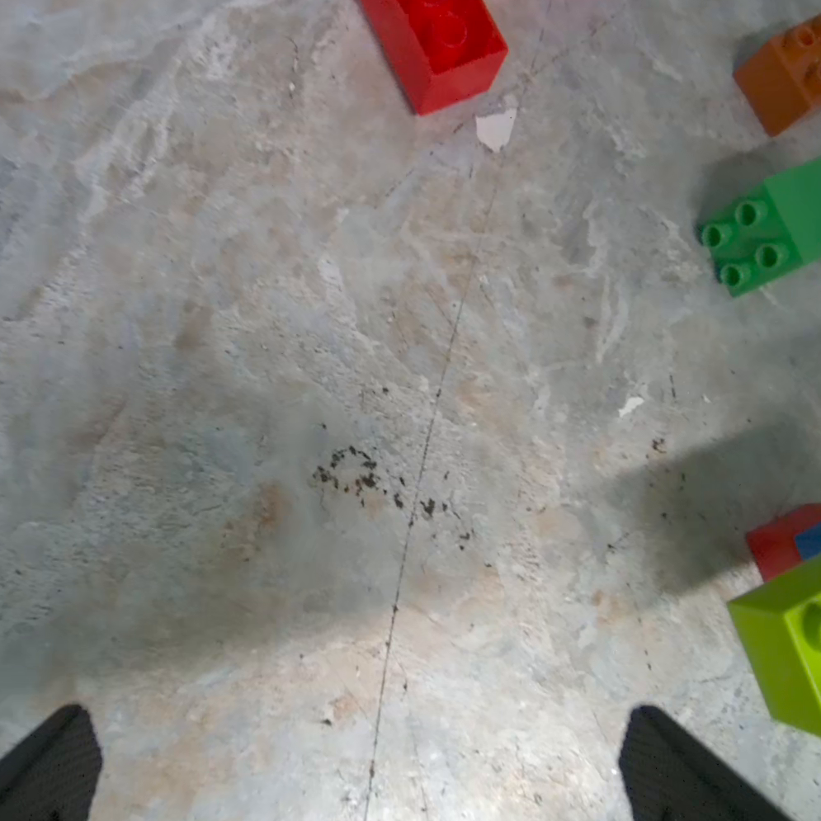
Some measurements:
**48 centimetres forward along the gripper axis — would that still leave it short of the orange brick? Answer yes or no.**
No

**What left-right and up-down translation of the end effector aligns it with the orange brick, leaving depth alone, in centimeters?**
18.4 centimetres right, 10.1 centimetres up

